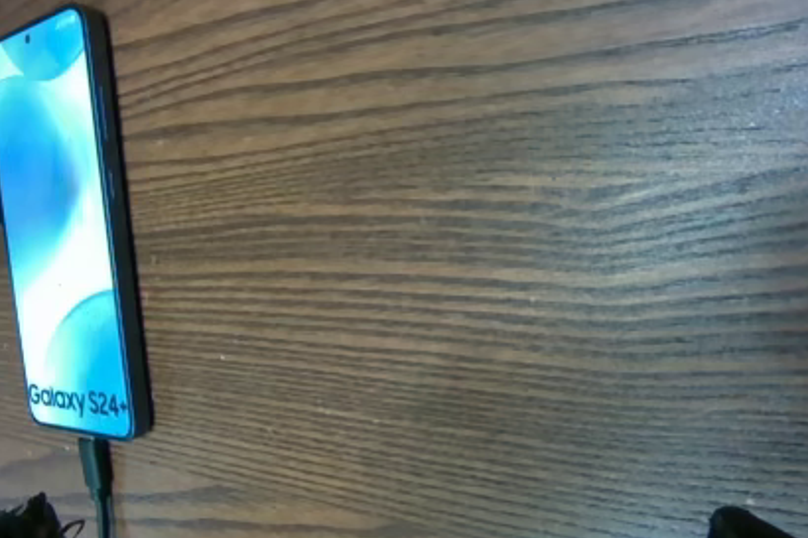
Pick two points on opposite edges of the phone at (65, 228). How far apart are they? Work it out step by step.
Physical span ≈ 15.6 cm
Edge pixels: (40, 17), (91, 434)
Span in pixels = √((91 - 40)² + (434 - 17)²) = 420 px
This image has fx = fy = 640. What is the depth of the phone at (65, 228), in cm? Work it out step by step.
Depth = focal length × physical span / span in pixels = 640 × 15.6 / 420 = 23.8 cm
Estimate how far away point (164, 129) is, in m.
0.217
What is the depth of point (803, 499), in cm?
13.1
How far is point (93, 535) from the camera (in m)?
0.278
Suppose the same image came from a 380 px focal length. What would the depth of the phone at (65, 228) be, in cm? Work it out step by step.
Depth = focal length × physical span / span in pixels = 380 × 15.6 / 420 = 14.1 cm
